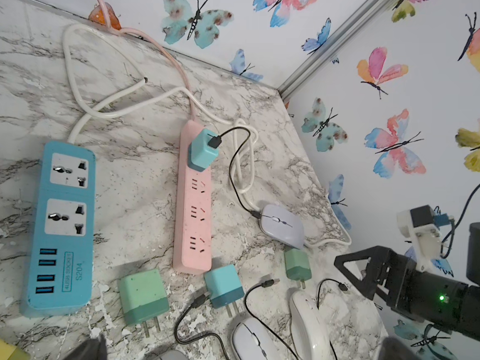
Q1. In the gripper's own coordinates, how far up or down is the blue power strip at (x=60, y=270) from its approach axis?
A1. 8.4 cm down.

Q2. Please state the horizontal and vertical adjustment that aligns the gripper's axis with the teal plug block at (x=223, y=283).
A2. 1.8 cm left and 17.7 cm down.

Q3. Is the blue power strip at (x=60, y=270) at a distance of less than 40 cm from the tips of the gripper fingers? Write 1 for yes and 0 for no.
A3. 1

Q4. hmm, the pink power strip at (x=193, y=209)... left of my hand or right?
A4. Left.

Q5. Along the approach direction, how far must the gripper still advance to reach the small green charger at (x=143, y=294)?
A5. 15.3 cm.

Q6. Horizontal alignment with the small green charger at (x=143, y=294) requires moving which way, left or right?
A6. Left.

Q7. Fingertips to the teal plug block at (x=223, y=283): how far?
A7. 27.6 cm.

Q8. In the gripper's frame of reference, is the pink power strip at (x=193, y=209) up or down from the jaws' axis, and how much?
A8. 10.6 cm down.

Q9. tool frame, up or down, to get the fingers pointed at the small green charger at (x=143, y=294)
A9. Down.

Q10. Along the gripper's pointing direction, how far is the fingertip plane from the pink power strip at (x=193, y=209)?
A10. 26.8 cm.

